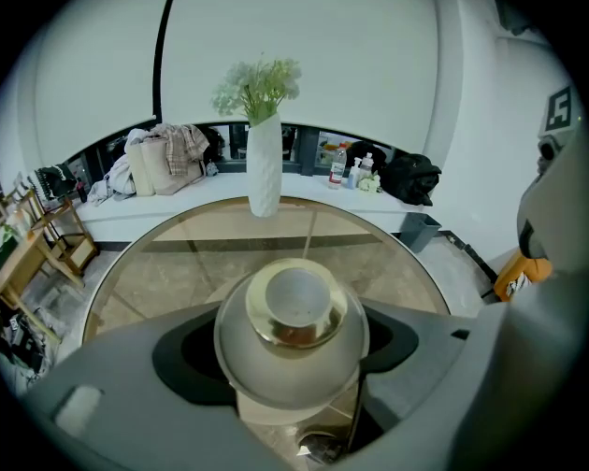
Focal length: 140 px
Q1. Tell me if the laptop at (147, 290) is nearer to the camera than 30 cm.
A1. no laptop visible

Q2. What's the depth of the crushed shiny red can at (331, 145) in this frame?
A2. no crushed shiny red can visible

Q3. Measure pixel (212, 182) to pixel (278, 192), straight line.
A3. roughly 58 cm

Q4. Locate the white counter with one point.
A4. (180, 206)

